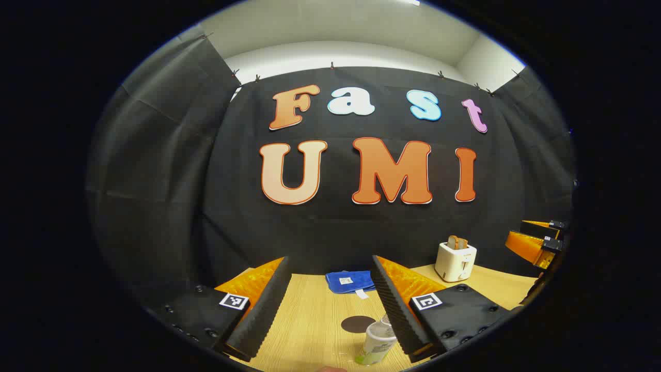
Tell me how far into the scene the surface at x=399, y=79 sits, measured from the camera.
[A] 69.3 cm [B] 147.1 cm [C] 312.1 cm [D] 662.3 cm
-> A
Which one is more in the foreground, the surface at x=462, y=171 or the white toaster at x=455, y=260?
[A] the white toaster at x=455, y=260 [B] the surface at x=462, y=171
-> A
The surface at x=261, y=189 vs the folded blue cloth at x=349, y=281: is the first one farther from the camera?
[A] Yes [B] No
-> A
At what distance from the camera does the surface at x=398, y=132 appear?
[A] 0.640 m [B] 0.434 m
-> A
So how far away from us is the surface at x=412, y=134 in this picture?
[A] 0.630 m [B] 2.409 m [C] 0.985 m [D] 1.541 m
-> A
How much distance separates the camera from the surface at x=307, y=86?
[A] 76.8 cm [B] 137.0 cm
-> A
